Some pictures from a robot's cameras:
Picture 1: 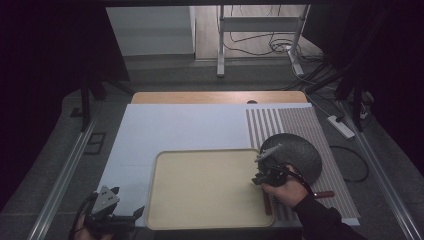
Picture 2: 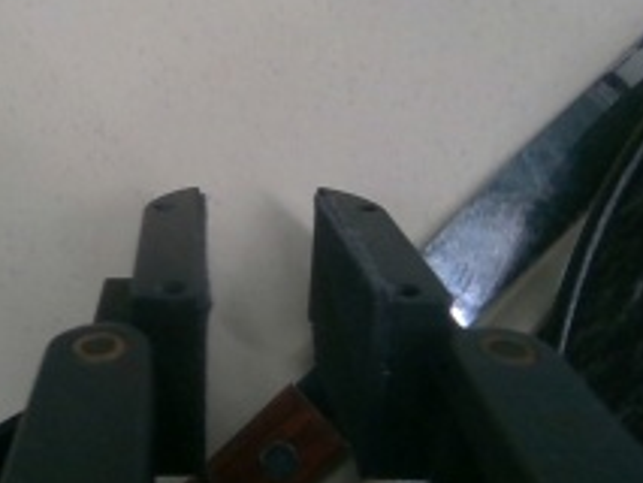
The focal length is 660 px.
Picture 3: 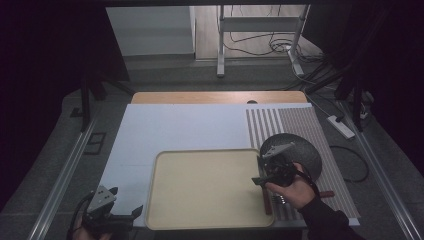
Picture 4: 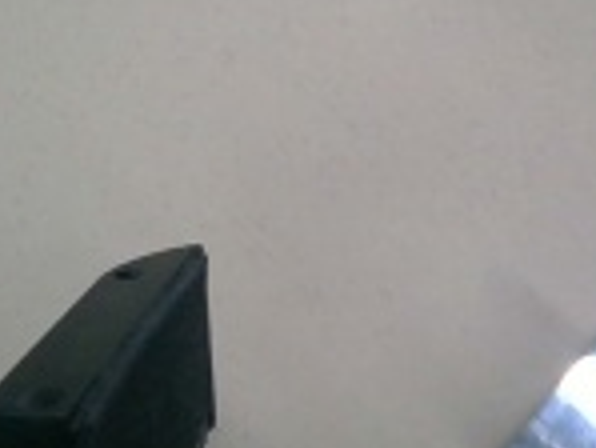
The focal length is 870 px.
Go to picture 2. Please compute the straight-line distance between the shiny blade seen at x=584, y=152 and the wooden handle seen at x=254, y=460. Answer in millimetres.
roughly 79mm
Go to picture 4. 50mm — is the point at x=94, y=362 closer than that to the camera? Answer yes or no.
No.
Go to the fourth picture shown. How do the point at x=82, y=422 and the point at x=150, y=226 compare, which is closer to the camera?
The point at x=82, y=422, by the look of it.
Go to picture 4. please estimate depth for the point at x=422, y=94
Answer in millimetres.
Roughly 162mm.
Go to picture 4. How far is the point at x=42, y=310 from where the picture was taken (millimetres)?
Close to 164mm.
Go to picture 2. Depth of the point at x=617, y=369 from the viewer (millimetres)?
Maybe 106mm.
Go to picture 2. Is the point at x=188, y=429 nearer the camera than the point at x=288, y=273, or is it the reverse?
Going with the point at x=188, y=429.
